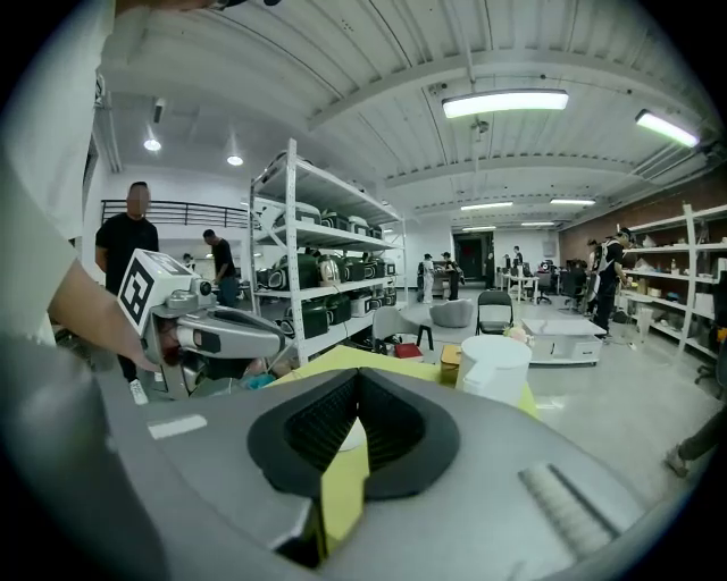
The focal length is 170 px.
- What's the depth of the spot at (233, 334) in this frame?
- roughly 13.8 centimeters
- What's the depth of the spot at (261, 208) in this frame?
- roughly 647.3 centimeters
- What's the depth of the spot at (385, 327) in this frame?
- roughly 145.8 centimeters
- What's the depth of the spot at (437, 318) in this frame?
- roughly 299.8 centimeters
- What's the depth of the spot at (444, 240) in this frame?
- roughly 488.4 centimeters
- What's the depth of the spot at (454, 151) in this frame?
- roughly 207.4 centimeters
